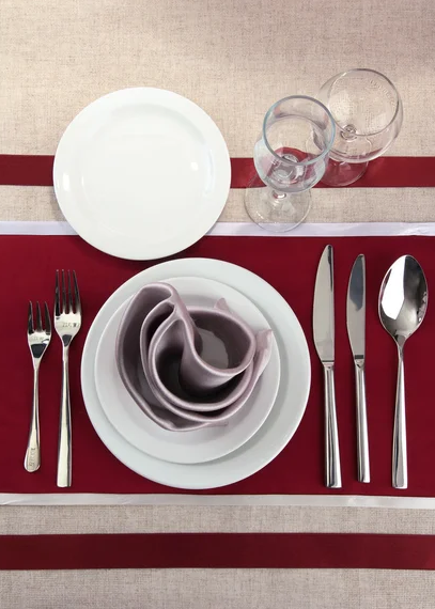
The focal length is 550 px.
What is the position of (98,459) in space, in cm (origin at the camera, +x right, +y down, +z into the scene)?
(-13, 17, 62)

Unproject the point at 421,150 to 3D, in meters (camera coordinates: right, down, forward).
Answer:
(0.25, -0.19, 0.67)

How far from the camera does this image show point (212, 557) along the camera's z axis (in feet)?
2.02

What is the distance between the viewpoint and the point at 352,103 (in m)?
0.65

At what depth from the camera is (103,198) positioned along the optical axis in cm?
64

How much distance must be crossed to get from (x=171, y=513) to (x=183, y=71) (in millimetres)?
529

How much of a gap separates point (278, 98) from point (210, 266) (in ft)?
0.79

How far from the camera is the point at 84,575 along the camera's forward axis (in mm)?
607

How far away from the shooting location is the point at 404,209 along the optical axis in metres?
0.67

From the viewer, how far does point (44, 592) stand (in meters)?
0.61

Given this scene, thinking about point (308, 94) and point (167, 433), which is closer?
point (167, 433)

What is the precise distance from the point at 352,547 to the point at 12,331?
1.51 ft

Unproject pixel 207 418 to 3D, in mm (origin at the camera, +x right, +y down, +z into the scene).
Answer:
(-9, 102, 492)

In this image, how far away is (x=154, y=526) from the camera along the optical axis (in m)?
0.62

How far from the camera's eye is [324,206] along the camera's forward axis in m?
0.66

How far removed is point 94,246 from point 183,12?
0.32 meters

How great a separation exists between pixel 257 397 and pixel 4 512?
31cm

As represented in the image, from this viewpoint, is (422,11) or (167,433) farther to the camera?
(422,11)

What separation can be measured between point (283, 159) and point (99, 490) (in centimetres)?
41

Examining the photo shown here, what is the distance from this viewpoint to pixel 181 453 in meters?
0.57
